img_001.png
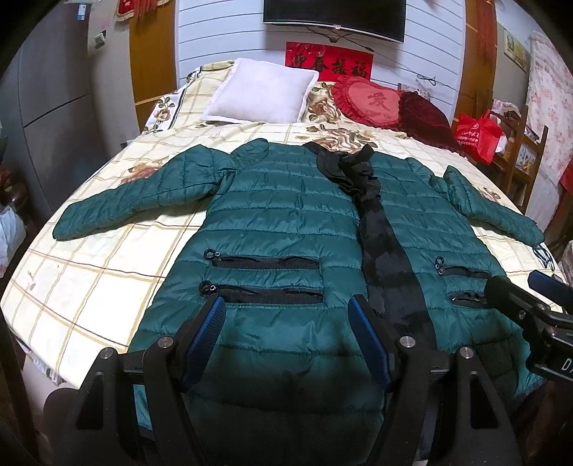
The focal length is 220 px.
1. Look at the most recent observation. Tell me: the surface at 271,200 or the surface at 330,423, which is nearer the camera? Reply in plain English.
I'd say the surface at 330,423.
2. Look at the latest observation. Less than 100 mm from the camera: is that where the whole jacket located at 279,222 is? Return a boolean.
False
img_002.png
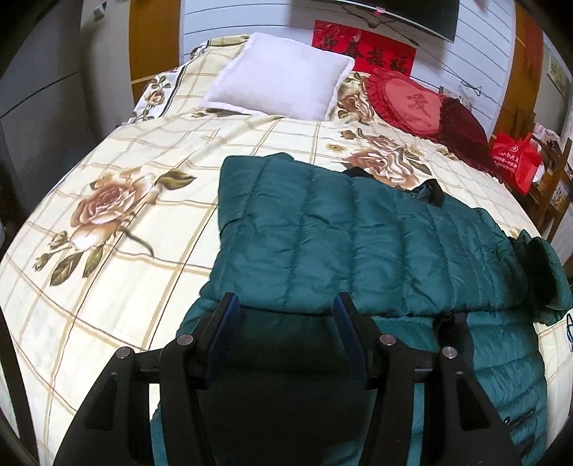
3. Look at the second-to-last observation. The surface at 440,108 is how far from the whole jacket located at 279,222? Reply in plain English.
Around 1469 mm, point to point.
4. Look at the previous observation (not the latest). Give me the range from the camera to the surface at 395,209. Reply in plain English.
Roughly 308 mm from the viewpoint.
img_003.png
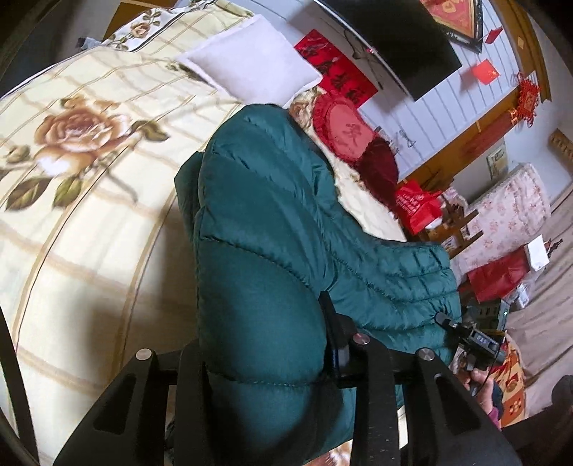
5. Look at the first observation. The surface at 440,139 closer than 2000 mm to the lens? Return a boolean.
True
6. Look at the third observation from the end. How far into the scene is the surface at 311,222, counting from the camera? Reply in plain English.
The depth is 265 mm.
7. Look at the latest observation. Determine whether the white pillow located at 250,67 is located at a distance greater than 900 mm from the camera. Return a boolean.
False
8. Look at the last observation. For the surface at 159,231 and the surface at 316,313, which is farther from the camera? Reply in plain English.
The surface at 159,231 is the more distant one.
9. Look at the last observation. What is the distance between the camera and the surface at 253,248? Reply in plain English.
88 mm or so.
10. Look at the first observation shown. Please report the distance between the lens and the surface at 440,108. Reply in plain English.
Maybe 964 mm.
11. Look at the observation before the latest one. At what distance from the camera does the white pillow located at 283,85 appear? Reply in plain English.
531 mm.
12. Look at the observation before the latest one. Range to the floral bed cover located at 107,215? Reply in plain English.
Around 245 mm.
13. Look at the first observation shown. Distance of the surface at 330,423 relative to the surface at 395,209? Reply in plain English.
The distance is about 296 mm.
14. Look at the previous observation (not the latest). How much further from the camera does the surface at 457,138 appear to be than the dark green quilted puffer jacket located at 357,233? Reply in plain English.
516 mm, approximately.
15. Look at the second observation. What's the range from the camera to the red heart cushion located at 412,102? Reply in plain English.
About 711 mm from the camera.
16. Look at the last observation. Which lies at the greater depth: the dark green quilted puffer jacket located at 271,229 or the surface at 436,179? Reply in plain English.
The surface at 436,179 is the farther one.
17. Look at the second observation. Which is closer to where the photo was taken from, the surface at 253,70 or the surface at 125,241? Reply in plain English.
The surface at 125,241 is the nearer one.
